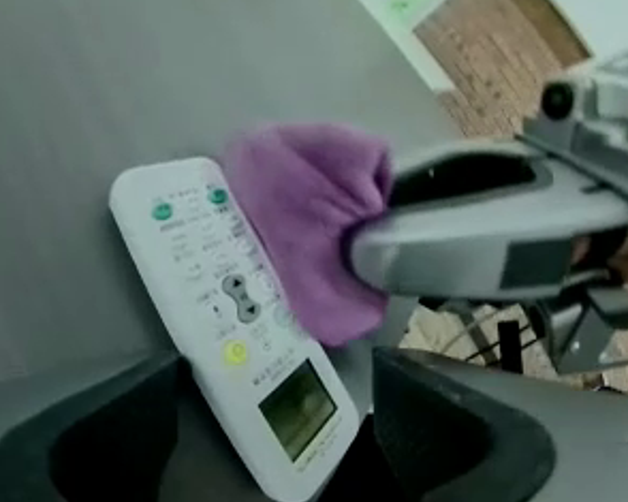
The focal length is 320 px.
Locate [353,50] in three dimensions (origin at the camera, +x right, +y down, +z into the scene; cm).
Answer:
(6.8, -30.1, 43.0)

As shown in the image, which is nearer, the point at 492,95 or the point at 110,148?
the point at 110,148

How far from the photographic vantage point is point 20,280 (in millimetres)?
75

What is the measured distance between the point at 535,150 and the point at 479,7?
1.923m

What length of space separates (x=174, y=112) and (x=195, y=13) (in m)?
0.118

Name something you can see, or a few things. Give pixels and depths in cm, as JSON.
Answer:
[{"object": "cloth", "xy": [304, 214], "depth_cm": 10.6}, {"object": "white remote control", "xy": [229, 317], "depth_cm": 10.6}]

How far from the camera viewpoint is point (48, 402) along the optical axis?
42 mm

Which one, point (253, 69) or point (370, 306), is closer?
point (370, 306)

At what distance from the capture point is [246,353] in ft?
0.352

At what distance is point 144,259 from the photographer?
92 millimetres

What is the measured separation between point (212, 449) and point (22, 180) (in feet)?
0.374

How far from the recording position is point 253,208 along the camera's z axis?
11.7 centimetres

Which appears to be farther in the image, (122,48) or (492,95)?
(492,95)

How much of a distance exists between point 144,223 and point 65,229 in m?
0.029

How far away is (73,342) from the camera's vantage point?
8.2 cm

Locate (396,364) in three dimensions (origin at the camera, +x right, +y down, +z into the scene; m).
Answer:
(0.022, 0.030, 0.086)

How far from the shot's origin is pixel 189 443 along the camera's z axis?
9.7 centimetres

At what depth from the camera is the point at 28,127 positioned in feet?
0.284
